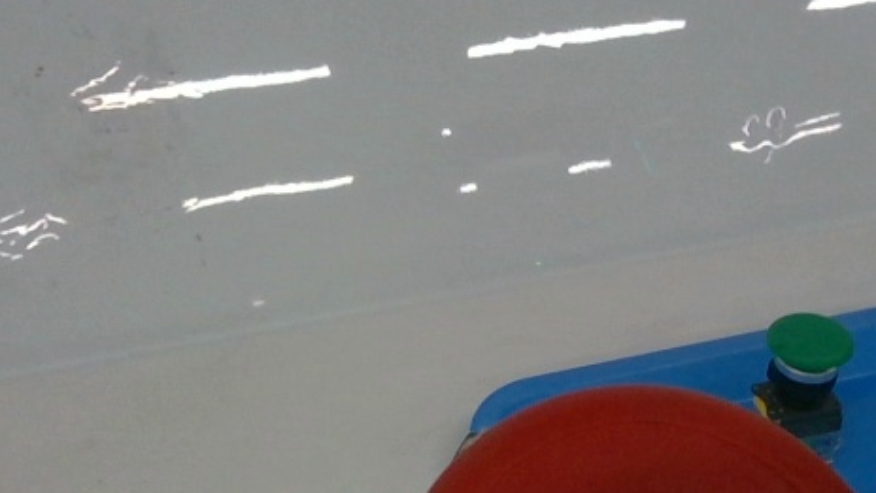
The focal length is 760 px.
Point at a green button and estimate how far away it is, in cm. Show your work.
Pixel: (808, 340)
Edge pixels: (767, 343), (852, 343)
Apparent size = 852 - 767 = 85 px
Physical size ≈ 3.8 cm
Distance = focal length × physical size / apparent size = 760 × 3.8 / 85 = 34.0 cm
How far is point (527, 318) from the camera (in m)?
0.51
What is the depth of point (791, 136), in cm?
57.6
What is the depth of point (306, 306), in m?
0.53
